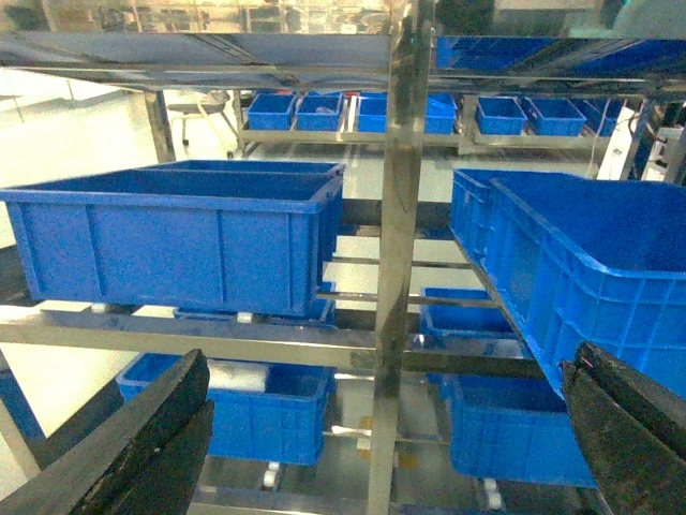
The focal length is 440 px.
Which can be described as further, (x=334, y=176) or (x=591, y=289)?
(x=334, y=176)

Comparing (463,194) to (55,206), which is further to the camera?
(463,194)

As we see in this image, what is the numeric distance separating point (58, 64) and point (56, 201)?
250 mm

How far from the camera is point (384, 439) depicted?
682 mm

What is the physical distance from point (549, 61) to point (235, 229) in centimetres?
49.3

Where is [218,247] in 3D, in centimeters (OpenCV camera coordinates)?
(-18.7, -2.9, 60.2)

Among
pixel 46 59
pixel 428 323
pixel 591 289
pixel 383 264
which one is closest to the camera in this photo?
pixel 591 289

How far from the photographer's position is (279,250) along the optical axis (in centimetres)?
60.0

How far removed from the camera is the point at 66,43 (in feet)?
1.647

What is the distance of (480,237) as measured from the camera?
885 millimetres

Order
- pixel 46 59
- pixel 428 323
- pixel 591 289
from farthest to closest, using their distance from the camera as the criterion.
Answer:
pixel 428 323 → pixel 46 59 → pixel 591 289

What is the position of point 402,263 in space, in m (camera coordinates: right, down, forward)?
(0.058, -0.006, 0.515)

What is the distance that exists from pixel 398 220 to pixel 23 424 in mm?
780

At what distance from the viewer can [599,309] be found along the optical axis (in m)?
0.415

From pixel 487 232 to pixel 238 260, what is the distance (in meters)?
0.490

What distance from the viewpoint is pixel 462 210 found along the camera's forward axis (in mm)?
1043

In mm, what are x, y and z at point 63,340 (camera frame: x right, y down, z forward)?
(-422, 106, 629)

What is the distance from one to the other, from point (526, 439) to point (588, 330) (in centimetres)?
49.3

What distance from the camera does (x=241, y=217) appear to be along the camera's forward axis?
0.588 metres

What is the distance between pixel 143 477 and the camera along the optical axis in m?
0.072

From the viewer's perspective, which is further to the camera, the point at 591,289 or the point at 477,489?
the point at 477,489

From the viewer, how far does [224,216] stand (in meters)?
0.589

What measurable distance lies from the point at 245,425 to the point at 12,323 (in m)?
0.444
